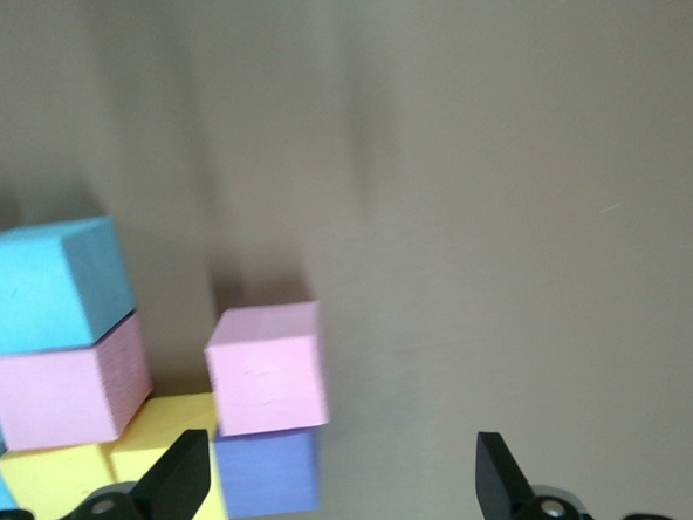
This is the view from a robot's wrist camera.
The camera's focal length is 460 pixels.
<question>After a vertical cut through the gripper's center, which piece, left or right, should I keep to get rid of the pink block @ (75, 397)?</question>
<answer>Right</answer>
<question>If horizontal pixel positions are counted from the image's left edge, is the pink block @ (75, 397)'s value larger or smaller than the gripper's?</question>
<answer>Smaller</answer>
